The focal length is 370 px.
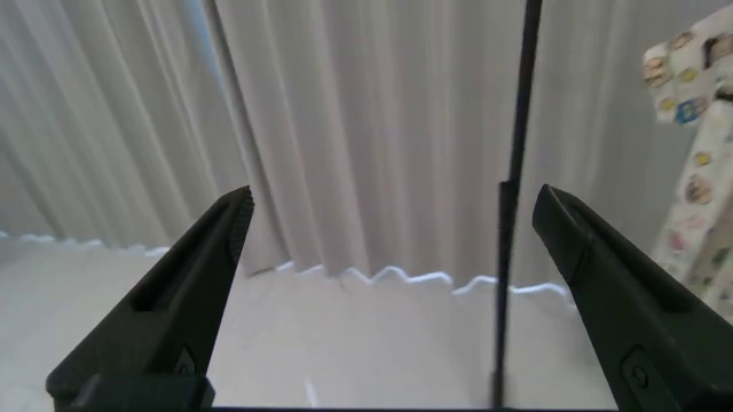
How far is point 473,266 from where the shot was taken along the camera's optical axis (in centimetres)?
145.8

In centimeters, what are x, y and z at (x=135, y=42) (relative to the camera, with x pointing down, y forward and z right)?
(-62.3, 137.9, -86.6)

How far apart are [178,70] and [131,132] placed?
1.483 ft

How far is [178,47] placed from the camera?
4.342 ft

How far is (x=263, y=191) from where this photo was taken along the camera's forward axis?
1.52m

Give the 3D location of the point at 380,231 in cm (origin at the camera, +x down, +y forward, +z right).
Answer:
(9.4, 148.3, 6.1)

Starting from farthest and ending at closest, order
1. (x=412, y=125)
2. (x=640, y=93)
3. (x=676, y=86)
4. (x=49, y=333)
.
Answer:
(x=49, y=333) → (x=412, y=125) → (x=640, y=93) → (x=676, y=86)

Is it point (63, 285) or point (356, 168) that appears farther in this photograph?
point (63, 285)

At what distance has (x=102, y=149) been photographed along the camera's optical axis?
1704mm

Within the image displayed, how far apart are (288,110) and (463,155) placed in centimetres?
62.1

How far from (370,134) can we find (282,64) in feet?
1.22

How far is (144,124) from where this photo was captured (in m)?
1.55

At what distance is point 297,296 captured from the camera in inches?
59.33

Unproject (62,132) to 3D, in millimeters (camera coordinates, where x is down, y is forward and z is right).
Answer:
(-360, 1729, -1433)

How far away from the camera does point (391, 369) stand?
3.869 feet

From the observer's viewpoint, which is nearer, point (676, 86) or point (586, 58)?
point (676, 86)

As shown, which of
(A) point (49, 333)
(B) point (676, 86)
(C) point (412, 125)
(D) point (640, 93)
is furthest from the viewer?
(A) point (49, 333)

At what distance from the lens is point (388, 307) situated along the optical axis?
1.40 m

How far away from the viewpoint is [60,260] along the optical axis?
6.439 feet

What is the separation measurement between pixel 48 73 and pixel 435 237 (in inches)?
70.19

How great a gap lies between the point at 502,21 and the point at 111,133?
164.3 centimetres

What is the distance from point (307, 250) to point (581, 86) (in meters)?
1.15

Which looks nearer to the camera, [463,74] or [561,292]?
[463,74]
